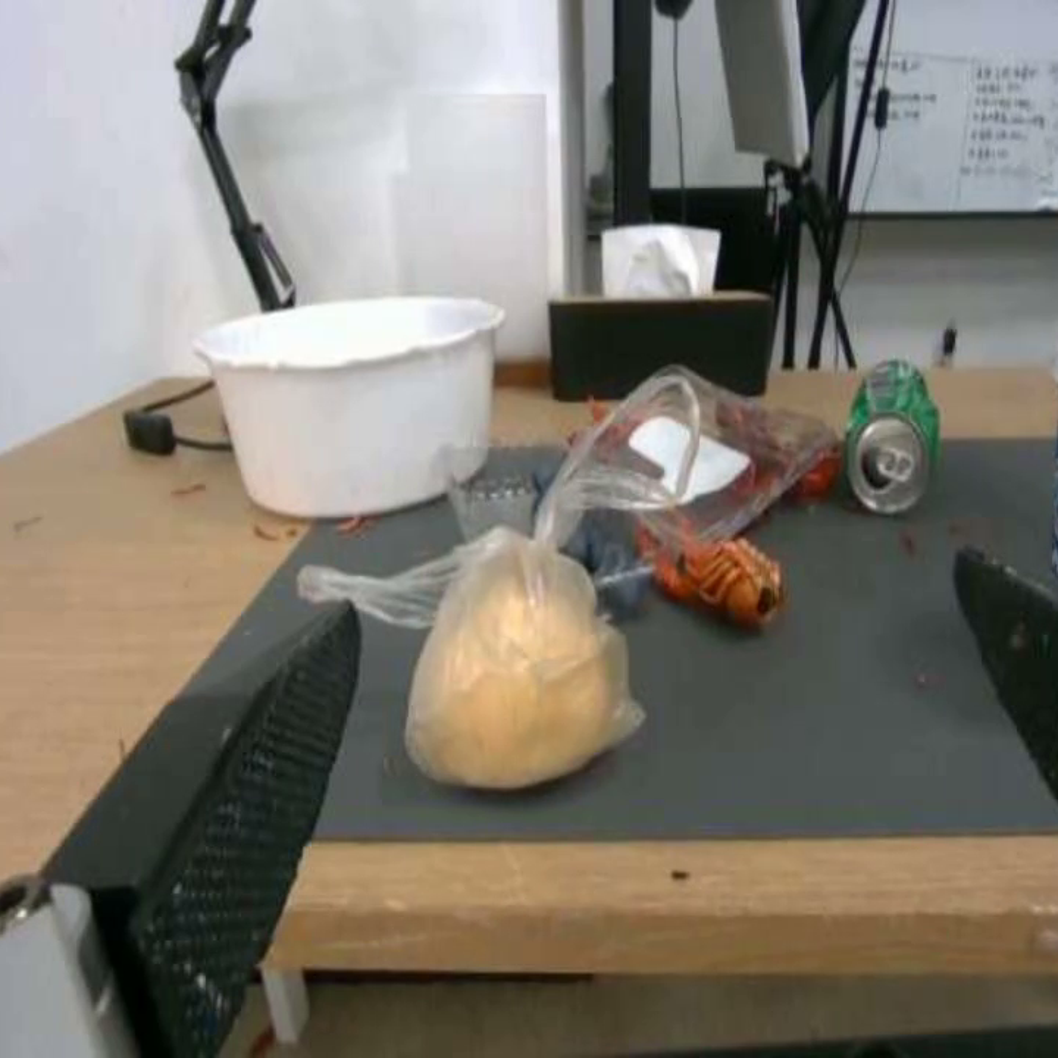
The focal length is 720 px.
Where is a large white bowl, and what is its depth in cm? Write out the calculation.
Location: (346, 394)
Opposite edges: (228, 422), (491, 391)
Size in the image = sqrt((491 - 228)^2 + (422 - 391)^2) = 265 px
Actual size ≈ 18.3 cm
Distance = focal length * actual size / size in the image = 720 * 18.3 / 265 = 49.7 cm
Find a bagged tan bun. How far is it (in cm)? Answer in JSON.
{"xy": [517, 700], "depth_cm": 26.4}
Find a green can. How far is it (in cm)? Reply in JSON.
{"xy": [895, 420], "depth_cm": 48.4}
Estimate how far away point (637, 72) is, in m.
0.894
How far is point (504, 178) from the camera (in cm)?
75.6
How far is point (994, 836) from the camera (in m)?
0.260
